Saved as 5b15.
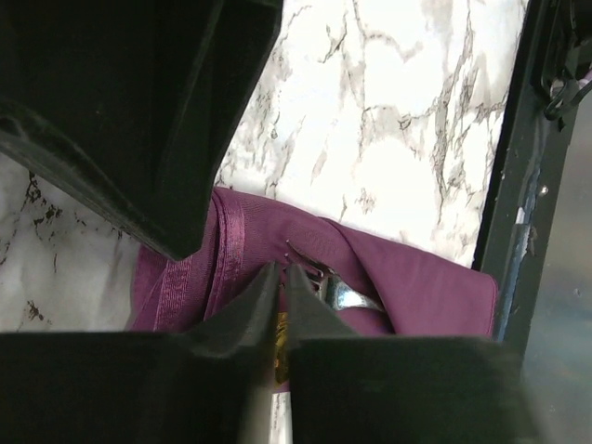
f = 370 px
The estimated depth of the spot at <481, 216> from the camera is three hundred five millimetres.
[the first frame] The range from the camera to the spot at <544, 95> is three hundred forty-eight millimetres.
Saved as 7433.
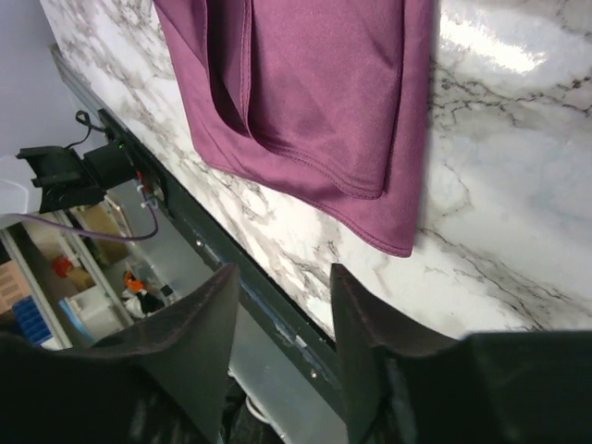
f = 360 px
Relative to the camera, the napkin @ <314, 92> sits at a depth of two hundred two millimetres.
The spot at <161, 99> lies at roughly three hundred eighty-one millimetres from the camera.
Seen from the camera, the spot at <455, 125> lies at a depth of one hundred fifty-three millimetres.
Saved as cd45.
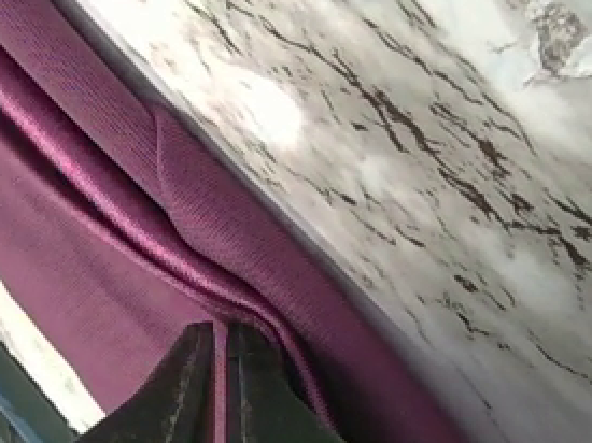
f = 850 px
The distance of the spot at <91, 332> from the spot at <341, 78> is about one hundred five millimetres.
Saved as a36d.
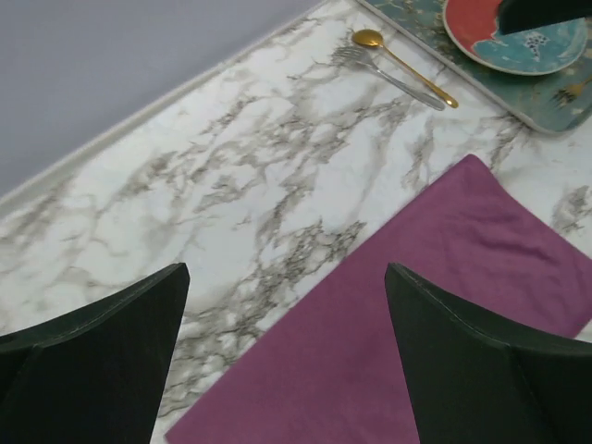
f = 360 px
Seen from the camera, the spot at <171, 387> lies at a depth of three hundred eighty-nine millimetres.
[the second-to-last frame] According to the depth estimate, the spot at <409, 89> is ninety-six millimetres from the camera.
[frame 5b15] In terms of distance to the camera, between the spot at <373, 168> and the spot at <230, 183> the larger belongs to the spot at <373, 168>.
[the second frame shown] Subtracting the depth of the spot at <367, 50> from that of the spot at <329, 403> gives two hundred eighty-three millimetres.
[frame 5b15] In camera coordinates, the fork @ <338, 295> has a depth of one hundred eighty-nine millimetres.
